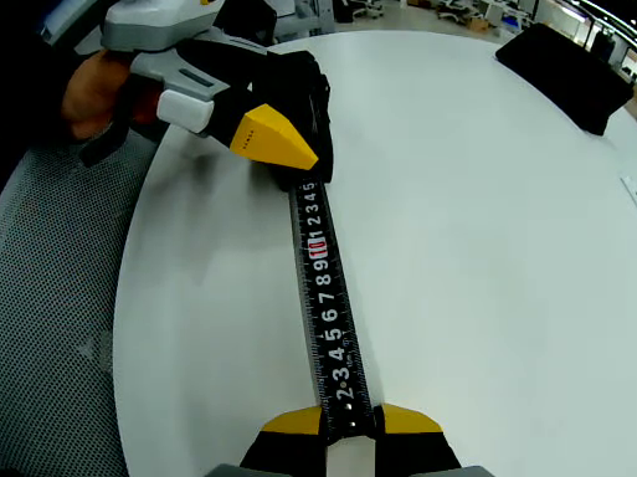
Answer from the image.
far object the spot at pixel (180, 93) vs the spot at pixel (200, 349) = The spot at pixel (200, 349)
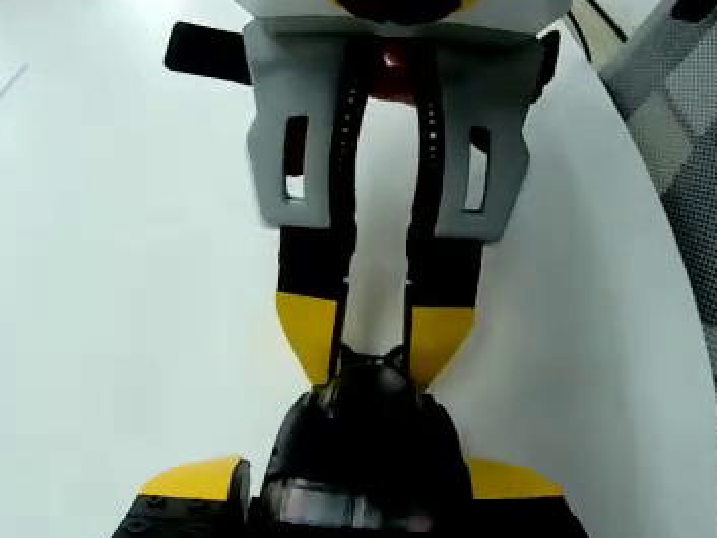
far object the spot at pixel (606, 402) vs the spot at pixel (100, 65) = The spot at pixel (100, 65)
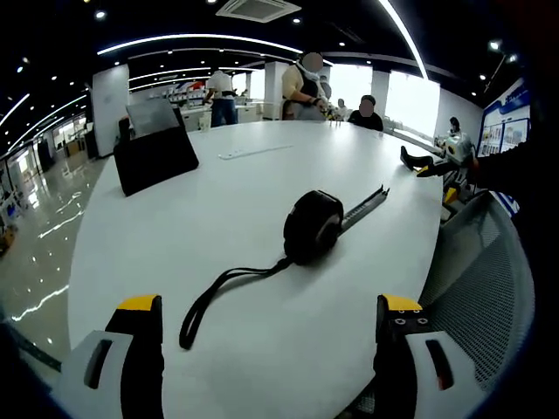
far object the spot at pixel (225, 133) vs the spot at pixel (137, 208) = The spot at pixel (225, 133)
